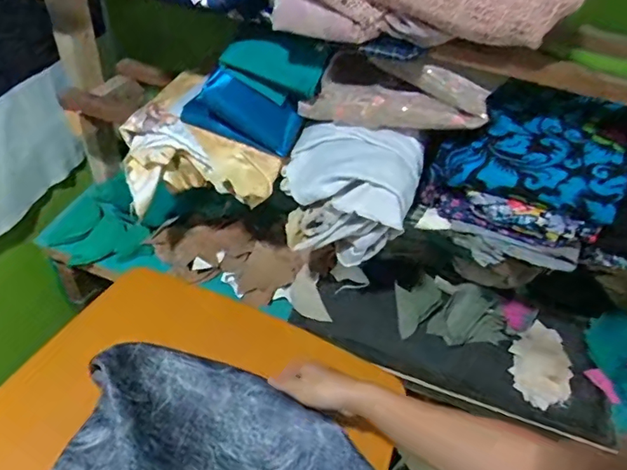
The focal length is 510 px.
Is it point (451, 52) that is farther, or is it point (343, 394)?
point (451, 52)

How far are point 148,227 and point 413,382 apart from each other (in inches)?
22.76

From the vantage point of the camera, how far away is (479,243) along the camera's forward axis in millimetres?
717

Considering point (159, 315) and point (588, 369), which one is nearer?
point (159, 315)

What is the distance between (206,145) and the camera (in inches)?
28.71

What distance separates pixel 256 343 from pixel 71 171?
0.630 m

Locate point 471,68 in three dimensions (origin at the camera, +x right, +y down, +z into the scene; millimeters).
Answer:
(190, -201, 619)

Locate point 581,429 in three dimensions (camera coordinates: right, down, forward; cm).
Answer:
(41.4, 30.1, 80.0)

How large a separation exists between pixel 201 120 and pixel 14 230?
54.0 centimetres

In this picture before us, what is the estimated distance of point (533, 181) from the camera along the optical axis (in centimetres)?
63.6

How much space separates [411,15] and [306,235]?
326mm

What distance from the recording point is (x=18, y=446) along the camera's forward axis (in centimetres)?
70.0

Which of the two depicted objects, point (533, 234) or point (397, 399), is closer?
point (397, 399)

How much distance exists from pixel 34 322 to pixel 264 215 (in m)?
0.549

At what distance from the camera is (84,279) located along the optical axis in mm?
1052

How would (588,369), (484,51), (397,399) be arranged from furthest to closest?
(588,369), (484,51), (397,399)

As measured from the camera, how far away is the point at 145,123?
0.734m

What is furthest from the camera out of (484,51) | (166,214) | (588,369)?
(166,214)

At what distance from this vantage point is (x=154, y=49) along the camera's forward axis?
0.996 metres

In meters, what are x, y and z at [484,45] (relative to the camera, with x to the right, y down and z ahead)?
(0.192, -0.214, 0.581)

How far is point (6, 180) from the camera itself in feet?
3.004

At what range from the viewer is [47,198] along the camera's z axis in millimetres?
1065

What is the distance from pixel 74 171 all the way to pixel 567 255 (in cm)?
97.9
